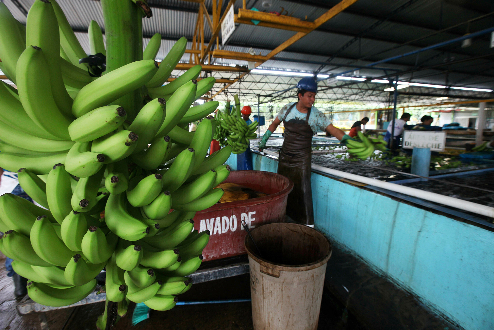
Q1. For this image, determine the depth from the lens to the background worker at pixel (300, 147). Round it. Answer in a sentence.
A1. Measured from the camera, the background worker at pixel (300, 147) is 2.6 m away.

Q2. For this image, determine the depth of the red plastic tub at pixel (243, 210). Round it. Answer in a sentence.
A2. Measured from the camera, the red plastic tub at pixel (243, 210) is 1.8 m away.

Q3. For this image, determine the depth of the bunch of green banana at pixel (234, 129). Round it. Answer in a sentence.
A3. Measured from the camera, the bunch of green banana at pixel (234, 129) is 3.1 m away.

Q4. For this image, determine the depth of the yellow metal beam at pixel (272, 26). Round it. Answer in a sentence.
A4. Measured from the camera, the yellow metal beam at pixel (272, 26) is 2.6 m away.

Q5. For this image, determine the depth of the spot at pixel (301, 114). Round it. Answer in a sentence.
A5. Measured from the camera, the spot at pixel (301, 114) is 2.7 m away.

